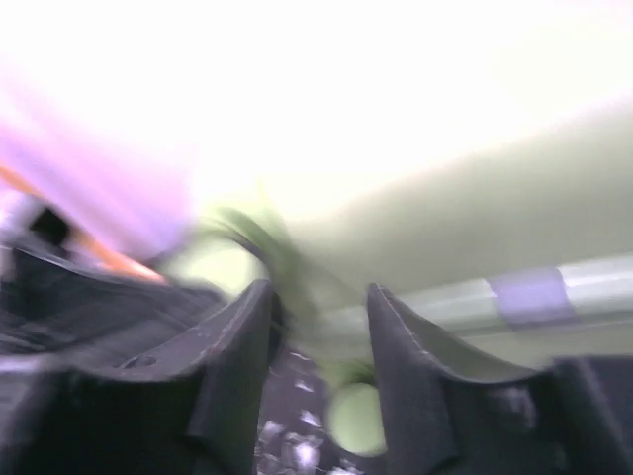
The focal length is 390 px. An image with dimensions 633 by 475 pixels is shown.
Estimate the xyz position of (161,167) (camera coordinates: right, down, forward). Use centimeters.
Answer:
(-26.1, -12.2, 63.5)

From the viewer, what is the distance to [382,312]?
128 mm

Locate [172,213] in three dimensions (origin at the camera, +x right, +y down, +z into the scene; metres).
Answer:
(-0.264, -0.051, 0.689)

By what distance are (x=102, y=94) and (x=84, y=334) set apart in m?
0.531

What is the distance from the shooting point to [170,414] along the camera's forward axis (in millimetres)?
65

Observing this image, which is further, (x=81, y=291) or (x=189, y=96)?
(x=189, y=96)

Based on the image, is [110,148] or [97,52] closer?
[97,52]

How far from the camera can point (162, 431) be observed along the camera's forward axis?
0.203 feet

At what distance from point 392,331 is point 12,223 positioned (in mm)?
224

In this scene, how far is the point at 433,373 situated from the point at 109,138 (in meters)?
0.655

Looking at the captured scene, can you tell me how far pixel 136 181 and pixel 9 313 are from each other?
0.532 m

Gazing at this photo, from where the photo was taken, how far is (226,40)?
530mm

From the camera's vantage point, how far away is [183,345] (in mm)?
86

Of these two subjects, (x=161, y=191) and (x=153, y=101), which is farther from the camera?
(x=161, y=191)

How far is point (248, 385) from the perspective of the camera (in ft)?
0.404

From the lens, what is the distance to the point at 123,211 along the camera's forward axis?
67.5 cm

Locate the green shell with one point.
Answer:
(358, 420)

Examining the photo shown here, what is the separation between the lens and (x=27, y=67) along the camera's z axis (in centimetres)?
52.8
